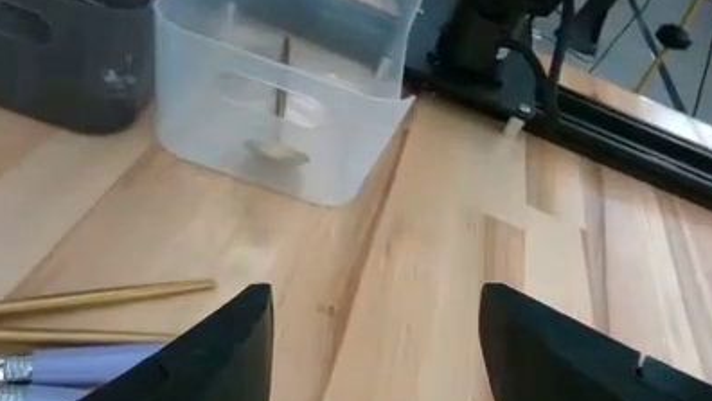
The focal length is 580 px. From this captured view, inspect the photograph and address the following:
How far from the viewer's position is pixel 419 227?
1.155 feet

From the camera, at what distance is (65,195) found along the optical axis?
28.2 centimetres

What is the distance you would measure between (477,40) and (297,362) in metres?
0.31

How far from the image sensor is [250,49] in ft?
1.43

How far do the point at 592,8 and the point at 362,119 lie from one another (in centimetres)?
334.7

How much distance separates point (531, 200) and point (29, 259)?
0.32 meters

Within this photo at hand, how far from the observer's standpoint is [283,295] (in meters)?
0.28

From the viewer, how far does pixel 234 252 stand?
29.2 cm

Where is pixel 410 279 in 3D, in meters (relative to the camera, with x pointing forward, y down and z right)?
(0.317, 0.043, 0.029)

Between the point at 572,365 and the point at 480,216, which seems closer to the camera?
the point at 572,365

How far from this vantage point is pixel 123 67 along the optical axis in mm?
305

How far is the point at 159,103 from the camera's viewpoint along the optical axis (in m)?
0.31

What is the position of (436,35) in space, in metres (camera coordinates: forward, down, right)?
(0.501, -0.142, 0.068)

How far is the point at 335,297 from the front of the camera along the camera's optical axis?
29.1 centimetres

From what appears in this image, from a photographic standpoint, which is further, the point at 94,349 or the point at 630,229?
the point at 630,229

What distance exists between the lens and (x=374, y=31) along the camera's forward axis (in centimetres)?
46.0

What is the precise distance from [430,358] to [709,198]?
332mm

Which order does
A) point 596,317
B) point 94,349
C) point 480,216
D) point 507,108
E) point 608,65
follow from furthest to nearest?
1. point 608,65
2. point 507,108
3. point 480,216
4. point 596,317
5. point 94,349

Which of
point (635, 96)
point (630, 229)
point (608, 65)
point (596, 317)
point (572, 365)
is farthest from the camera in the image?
point (608, 65)

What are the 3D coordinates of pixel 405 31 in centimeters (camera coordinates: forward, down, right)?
(41.5, -12.0, 3.4)

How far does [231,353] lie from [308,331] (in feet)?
0.66

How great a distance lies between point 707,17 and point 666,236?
4703mm

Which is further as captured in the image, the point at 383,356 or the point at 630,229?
the point at 630,229
